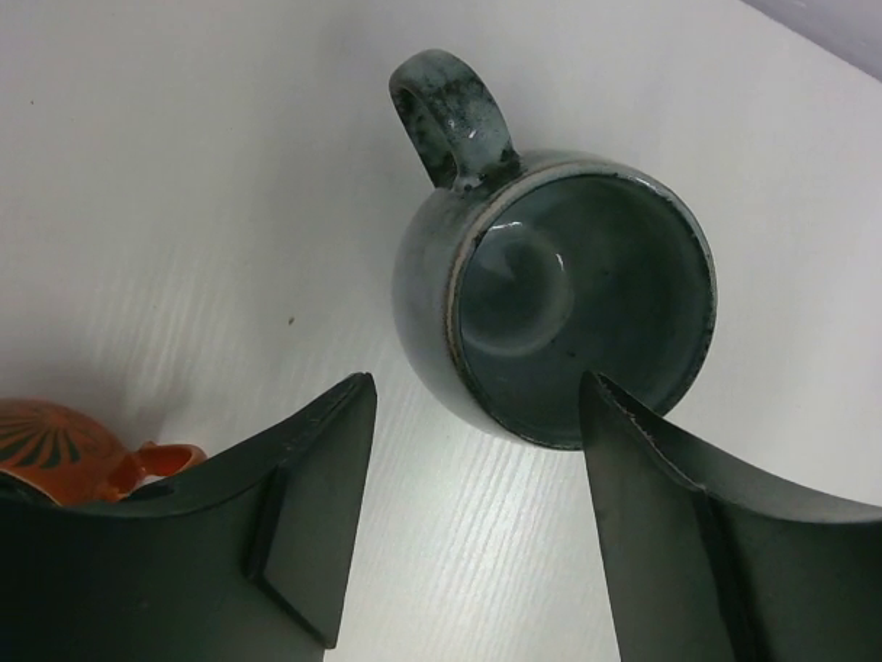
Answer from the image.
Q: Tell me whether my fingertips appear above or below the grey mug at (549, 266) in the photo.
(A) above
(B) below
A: B
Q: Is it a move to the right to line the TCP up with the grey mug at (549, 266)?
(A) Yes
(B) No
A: A
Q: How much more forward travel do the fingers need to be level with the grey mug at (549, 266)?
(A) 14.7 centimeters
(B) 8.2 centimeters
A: B
